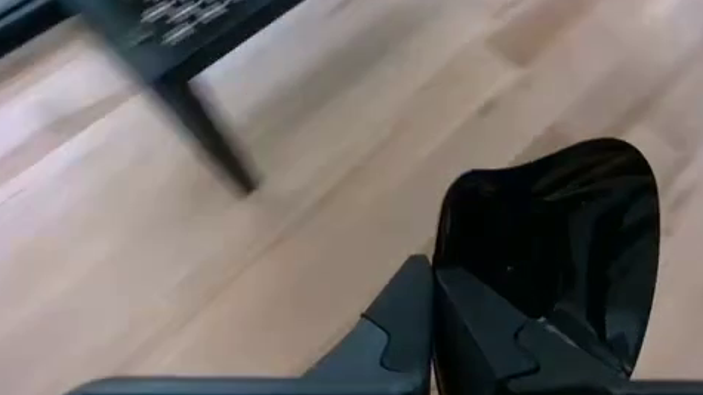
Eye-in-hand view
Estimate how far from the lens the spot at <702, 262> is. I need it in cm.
28.8

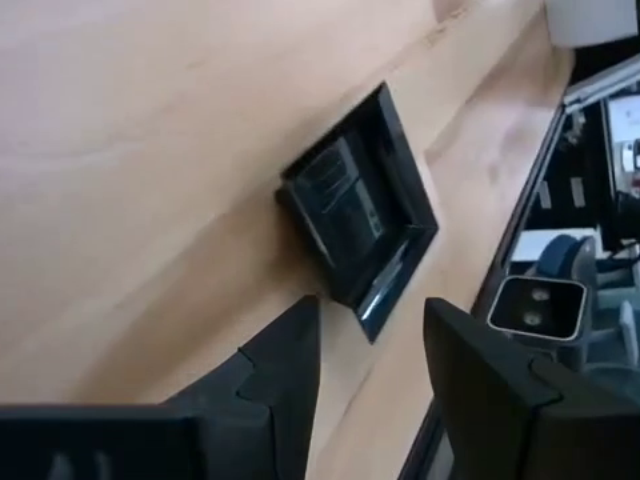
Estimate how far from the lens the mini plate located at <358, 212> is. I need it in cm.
14.8

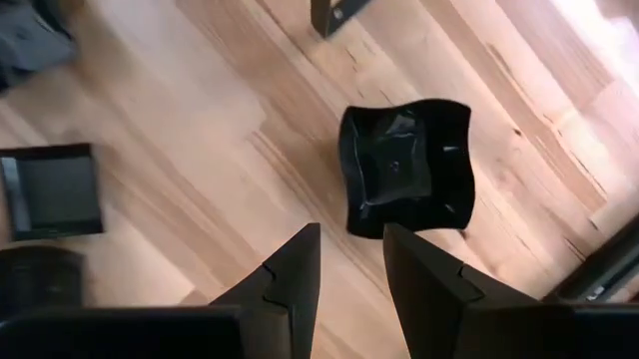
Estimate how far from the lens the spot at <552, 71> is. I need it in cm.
24.5

